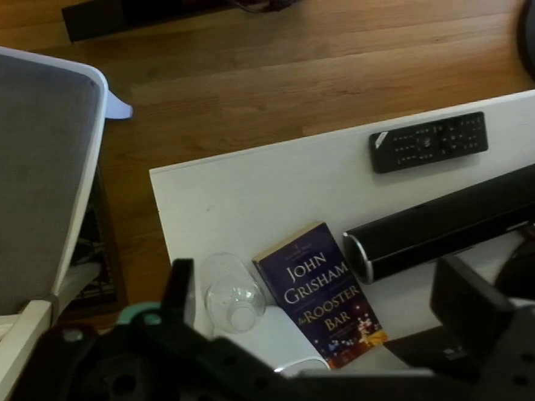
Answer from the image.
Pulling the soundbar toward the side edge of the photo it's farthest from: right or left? left
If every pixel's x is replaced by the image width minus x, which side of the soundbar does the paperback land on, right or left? right
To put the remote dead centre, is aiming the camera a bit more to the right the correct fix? yes
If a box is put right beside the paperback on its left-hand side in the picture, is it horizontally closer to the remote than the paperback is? no
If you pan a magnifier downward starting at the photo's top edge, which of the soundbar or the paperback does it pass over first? the soundbar
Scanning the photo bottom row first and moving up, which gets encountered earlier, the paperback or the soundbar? the paperback
